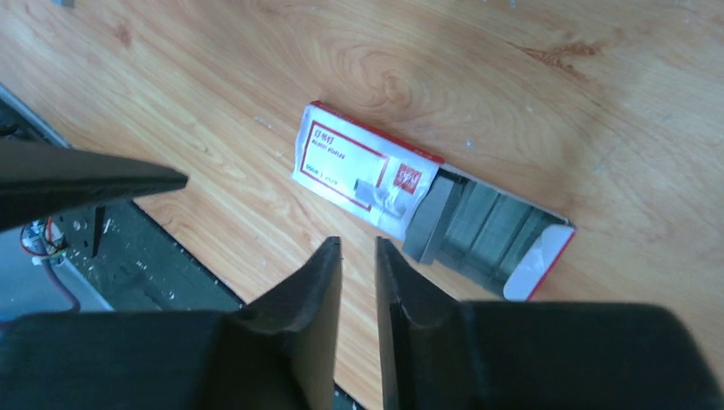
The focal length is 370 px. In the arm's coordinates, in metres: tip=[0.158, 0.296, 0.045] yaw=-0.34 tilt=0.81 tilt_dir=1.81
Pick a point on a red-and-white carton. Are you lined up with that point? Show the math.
Red-and-white carton: pixel (368, 166)
Going straight down, the gripper lands at: (381, 226)
Error right in the image: about 0.000 m
Error up in the image: about 0.031 m
Image right, in the arm's axes = (cos(yaw), sin(yaw)) = (cos(-0.34), sin(-0.34)) = (0.943, -0.333)
Image up, in the arm's axes = (-sin(yaw), cos(yaw)) = (0.333, 0.943)
Move = error right * image right + error up * image up = 0.000 * (0.943, -0.333) + 0.031 * (0.333, 0.943) = (0.010, 0.029) m
Goal = tip + move = (0.158, 0.296) + (0.010, 0.029) = (0.168, 0.325) m
Length of the move = sqrt(0.010^2 + 0.029^2) = 0.031 m
Lined up (within 0.02 m)? 0.031 >= 0.02, so no
